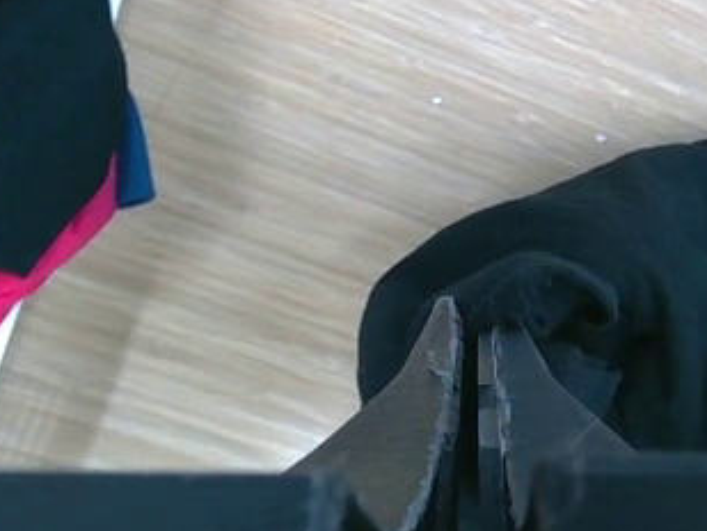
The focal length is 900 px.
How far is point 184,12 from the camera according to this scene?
404 millimetres

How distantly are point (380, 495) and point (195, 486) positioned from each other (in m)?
0.044

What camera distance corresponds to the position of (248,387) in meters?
0.393

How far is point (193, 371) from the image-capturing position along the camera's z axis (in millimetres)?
392

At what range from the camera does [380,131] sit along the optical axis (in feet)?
1.339

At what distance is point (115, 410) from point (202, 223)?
84 millimetres

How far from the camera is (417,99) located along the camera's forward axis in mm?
411

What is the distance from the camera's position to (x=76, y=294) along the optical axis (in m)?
0.390

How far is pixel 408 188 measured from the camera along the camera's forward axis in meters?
0.407

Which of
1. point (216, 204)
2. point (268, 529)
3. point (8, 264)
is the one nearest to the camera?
point (268, 529)

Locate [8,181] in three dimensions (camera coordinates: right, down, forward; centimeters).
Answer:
(-10.1, -2.5, 28.4)

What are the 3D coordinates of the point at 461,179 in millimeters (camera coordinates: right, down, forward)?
(50, -39, 410)

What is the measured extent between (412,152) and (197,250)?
0.103m

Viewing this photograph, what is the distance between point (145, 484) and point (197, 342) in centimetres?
36.2

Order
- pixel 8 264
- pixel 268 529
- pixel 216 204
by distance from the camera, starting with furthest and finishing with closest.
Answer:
pixel 216 204 → pixel 8 264 → pixel 268 529

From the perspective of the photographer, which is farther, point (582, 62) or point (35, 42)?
point (582, 62)

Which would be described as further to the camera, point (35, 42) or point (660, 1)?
point (660, 1)

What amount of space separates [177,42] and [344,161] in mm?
88

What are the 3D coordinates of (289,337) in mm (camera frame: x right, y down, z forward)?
(-26, 30, 397)

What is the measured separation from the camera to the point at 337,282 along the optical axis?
1.314ft

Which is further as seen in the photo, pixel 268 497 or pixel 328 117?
pixel 328 117

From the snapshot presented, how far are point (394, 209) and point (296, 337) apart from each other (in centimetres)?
7.1

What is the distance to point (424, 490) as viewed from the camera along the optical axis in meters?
0.077
